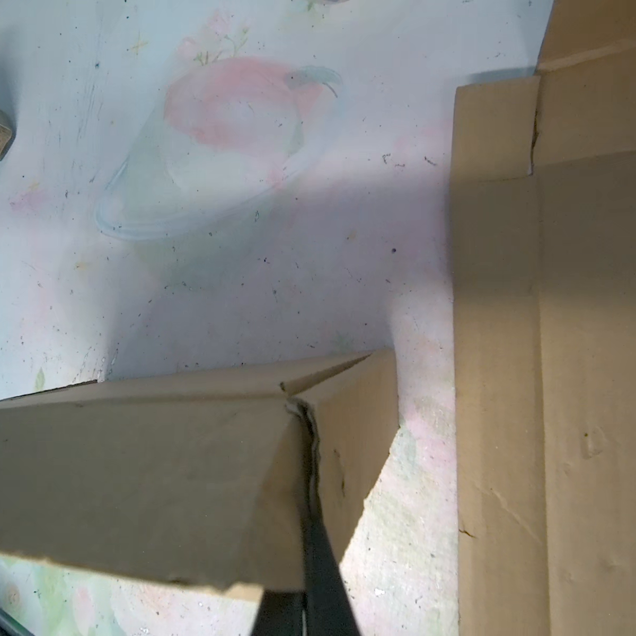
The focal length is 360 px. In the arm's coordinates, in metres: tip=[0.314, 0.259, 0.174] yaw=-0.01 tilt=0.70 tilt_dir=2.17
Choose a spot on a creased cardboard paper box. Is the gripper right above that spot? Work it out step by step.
Creased cardboard paper box: pixel (628, 263)
Going straight down, the gripper lands at: (295, 539)
Offset right in the image ≈ 0.125 m
Offset up in the image ≈ 0.095 m
Image right, in the arm's axes = (cos(yaw), sin(yaw)) = (cos(-0.01), sin(-0.01)) = (1.000, -0.010)
Image up, in the arm's axes = (-sin(yaw), cos(yaw)) = (0.010, 1.000)
Move = offset right × image right + offset up × image up = 0.125 × (1.000, -0.010) + 0.095 × (0.010, 1.000) = (0.126, 0.094) m
Goal = tip + move = (0.314, 0.259) + (0.126, 0.094) = (0.440, 0.353) m
Distance to move = √(0.126² + 0.094²) = 0.157 m
Lined up (within 0.02 m)? 0.157 ≥ 0.02, so no
